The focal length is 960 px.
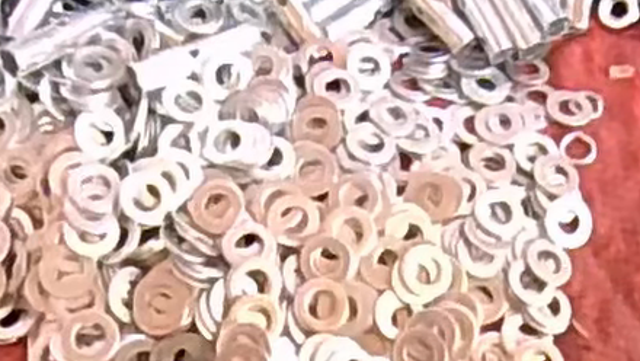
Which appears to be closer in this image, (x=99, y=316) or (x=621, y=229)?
(x=99, y=316)

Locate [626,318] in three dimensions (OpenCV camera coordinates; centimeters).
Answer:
(9.3, 4.2, 28.8)

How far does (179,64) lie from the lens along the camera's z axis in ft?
0.982

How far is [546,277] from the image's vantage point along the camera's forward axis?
0.292m

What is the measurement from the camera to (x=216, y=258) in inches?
10.98

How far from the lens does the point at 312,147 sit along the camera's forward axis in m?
0.298

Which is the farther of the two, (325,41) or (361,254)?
(325,41)

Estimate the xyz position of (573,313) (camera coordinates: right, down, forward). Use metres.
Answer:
(0.077, 0.040, 0.290)

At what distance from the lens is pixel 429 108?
1.040 feet

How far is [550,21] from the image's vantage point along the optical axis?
0.326 meters

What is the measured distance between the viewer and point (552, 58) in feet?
1.113

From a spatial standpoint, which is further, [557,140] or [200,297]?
[557,140]

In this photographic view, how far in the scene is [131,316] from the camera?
0.274 metres

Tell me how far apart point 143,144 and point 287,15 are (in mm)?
70

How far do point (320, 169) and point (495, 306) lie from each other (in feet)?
0.220

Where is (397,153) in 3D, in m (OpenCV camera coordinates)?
(0.025, -0.009, 0.306)

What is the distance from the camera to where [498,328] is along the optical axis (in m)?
0.285

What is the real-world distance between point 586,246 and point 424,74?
0.079 meters

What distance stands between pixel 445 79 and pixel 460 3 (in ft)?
0.091

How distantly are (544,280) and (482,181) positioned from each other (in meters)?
0.037

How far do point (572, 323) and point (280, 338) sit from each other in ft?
0.290
